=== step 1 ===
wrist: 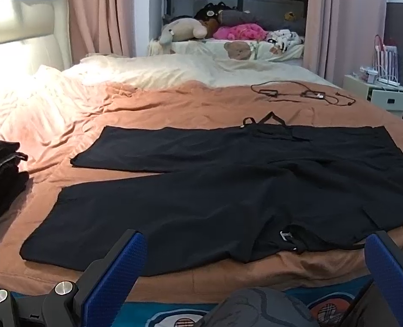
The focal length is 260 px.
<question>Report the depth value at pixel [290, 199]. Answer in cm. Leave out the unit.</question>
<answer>44.8</answer>
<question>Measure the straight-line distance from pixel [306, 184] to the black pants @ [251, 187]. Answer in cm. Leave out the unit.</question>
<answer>11.0</answer>
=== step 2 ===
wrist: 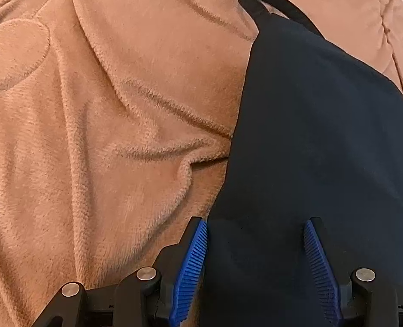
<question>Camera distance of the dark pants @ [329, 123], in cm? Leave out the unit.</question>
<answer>13.6</answer>
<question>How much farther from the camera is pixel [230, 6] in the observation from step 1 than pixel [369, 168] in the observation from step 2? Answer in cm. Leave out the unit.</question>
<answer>219.2</answer>
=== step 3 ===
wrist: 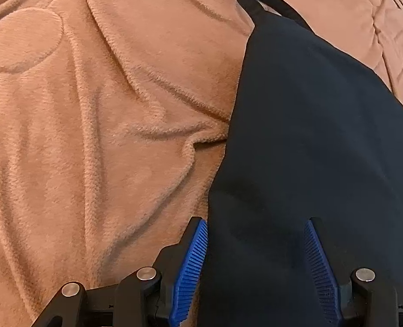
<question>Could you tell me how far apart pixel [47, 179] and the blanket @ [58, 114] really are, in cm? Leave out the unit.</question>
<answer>3.2</answer>
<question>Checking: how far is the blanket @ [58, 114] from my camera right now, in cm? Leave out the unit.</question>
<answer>11.6</answer>
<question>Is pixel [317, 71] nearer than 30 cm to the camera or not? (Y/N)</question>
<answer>Y</answer>
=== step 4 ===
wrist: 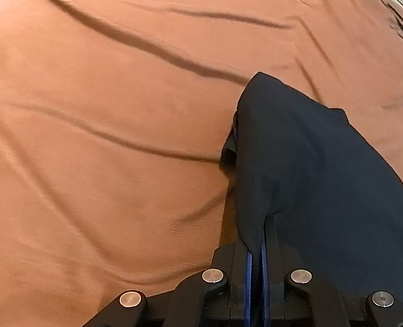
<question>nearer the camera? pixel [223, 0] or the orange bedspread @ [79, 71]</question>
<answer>orange bedspread @ [79, 71]</answer>
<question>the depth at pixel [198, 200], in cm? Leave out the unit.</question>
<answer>18.2</answer>
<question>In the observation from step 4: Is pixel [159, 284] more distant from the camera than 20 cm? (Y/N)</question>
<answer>N</answer>
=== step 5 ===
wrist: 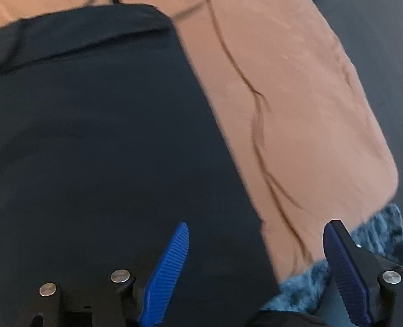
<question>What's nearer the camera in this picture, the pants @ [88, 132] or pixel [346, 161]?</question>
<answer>pants @ [88, 132]</answer>
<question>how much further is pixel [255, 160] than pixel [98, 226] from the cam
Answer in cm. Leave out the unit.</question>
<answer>12.7</answer>
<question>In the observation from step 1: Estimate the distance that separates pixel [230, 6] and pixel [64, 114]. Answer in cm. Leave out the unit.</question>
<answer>215.8</answer>
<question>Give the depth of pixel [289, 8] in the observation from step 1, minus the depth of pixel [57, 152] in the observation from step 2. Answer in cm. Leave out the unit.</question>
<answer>220.6</answer>
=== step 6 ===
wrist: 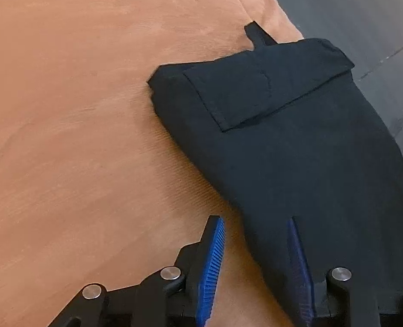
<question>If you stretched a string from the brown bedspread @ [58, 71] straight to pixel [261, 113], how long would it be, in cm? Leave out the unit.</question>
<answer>14.2</answer>
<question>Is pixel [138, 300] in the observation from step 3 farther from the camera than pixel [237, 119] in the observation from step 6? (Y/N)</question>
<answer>N</answer>
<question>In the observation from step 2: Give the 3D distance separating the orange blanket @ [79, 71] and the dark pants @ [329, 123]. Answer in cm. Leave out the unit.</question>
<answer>14.0</answer>
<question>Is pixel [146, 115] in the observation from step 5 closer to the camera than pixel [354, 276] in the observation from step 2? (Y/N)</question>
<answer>N</answer>
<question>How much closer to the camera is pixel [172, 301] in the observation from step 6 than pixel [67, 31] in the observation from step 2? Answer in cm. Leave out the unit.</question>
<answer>4.7</answer>
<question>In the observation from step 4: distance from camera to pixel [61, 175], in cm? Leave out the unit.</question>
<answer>15.3</answer>
